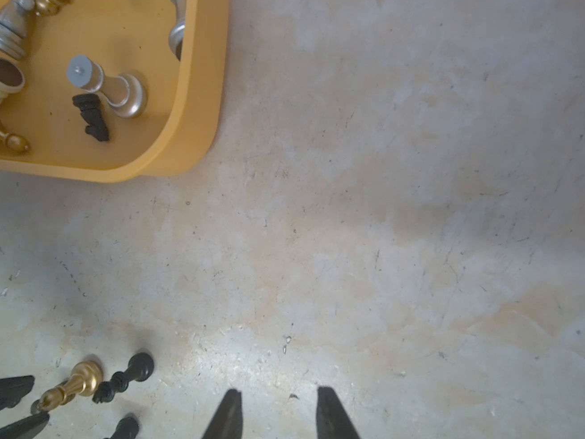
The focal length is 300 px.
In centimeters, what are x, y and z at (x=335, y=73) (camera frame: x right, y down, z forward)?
(2.7, -8.8, 19.5)

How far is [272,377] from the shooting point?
209 millimetres

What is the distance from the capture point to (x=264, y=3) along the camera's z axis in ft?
0.663

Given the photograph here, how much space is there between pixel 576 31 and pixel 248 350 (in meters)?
0.265

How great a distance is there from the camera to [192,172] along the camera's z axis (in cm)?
21.6

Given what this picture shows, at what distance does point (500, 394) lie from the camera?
18.4cm

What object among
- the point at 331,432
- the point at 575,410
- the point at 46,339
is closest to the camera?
the point at 331,432

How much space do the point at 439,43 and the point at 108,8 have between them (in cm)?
23.7

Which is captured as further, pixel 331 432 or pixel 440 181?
pixel 440 181

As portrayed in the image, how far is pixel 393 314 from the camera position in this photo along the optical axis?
194 millimetres

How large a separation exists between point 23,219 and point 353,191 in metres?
0.273

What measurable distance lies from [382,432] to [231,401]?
156 mm

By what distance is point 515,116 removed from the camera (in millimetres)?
178

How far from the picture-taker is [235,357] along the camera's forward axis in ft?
0.701

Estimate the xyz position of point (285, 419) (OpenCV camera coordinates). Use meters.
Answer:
(-0.005, 0.128, 0.209)

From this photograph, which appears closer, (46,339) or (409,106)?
(409,106)

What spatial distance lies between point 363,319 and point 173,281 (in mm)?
138

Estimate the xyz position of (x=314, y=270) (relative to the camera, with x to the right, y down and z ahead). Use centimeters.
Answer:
(1.4, 3.2, 20.2)

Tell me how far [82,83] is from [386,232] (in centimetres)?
20.5

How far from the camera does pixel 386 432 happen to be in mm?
197

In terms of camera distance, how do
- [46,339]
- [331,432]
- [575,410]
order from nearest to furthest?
[331,432]
[575,410]
[46,339]

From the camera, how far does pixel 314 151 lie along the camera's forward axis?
199 millimetres

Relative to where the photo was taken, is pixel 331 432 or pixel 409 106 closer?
pixel 331 432
